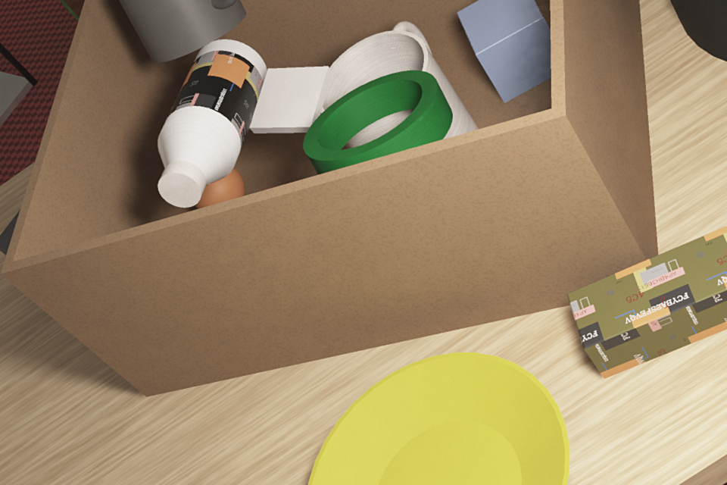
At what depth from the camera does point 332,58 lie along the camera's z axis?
108.9cm

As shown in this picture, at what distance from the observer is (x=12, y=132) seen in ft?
8.66

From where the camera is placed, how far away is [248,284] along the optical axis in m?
0.85

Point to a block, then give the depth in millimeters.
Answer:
[510,43], 939 millimeters

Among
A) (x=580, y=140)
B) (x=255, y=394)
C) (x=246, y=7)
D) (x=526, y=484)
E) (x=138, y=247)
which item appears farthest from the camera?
(x=246, y=7)

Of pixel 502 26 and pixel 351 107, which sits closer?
pixel 351 107

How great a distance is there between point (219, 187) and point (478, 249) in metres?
0.29

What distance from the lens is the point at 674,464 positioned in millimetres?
741

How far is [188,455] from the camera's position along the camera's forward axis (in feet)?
3.04

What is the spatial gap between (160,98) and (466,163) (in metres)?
0.42

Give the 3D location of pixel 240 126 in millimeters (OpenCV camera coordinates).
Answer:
(-87, -81, 908)

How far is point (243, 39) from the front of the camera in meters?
1.08

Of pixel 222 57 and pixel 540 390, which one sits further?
pixel 222 57

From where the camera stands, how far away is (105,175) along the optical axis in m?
0.99

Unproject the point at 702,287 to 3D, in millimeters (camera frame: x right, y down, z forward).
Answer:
(199, 26, 756)

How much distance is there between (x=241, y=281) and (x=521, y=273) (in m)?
0.18

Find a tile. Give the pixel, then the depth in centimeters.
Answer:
(291, 99), 93.2 centimeters

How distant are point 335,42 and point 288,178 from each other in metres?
0.12

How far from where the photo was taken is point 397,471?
825mm
